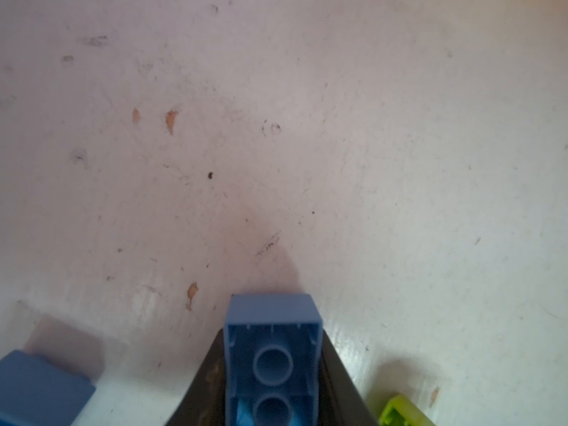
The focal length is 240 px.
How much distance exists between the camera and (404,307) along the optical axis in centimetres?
11.1

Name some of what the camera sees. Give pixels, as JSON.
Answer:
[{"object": "blue lego", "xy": [273, 354]}]

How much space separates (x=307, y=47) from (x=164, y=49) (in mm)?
54

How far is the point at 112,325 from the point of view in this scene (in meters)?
0.091

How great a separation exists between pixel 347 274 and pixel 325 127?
5.8cm

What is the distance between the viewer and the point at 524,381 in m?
0.127

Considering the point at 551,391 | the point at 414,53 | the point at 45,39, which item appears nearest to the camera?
the point at 45,39

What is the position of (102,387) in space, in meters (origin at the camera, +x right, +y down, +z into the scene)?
(-0.073, 0.066, 0.093)

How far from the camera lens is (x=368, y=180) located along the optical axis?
0.334 feet

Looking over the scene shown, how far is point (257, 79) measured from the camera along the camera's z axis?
0.090m

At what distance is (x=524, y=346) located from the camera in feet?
0.407

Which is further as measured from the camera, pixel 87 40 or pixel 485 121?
pixel 485 121

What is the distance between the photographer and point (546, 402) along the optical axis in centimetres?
13.1

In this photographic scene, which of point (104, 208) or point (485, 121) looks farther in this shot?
point (485, 121)

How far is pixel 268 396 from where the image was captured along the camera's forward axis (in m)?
0.075

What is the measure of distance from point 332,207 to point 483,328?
92 millimetres

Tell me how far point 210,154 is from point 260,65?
0.037 m

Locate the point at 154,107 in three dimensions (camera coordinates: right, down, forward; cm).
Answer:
(-4.8, -3.7, 8.5)
